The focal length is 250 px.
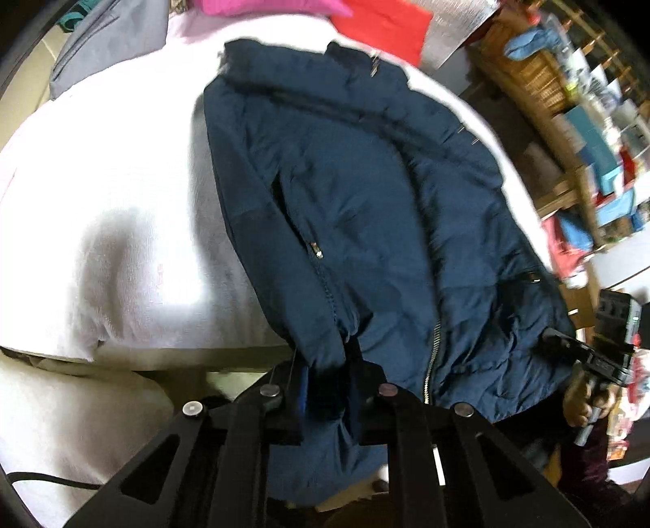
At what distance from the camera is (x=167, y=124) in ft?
0.61

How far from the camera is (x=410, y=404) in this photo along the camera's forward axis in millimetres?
66

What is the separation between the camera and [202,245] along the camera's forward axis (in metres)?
0.17

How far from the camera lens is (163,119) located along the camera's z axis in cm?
18.6

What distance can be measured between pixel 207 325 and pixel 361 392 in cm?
13.2

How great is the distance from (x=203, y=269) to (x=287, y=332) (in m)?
0.10

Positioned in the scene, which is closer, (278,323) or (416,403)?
(416,403)

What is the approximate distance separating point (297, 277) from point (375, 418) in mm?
79

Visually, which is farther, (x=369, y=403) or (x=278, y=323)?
(x=278, y=323)

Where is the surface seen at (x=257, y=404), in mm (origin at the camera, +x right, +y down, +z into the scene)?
(-20, 38, 65)

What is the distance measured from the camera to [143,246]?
15.3cm

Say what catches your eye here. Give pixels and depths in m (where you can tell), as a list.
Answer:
- navy blue padded jacket (345,182)
- white cover (121,182): 0.154 m
- wicker basket (532,81)

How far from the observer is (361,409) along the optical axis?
2.70 inches

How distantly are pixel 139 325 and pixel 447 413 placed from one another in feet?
0.64

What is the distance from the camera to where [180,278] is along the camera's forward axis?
6.37 inches

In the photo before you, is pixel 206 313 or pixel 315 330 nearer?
pixel 315 330

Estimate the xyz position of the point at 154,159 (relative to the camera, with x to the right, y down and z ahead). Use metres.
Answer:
(-0.157, -0.109, 0.172)

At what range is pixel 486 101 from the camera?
2.729 feet
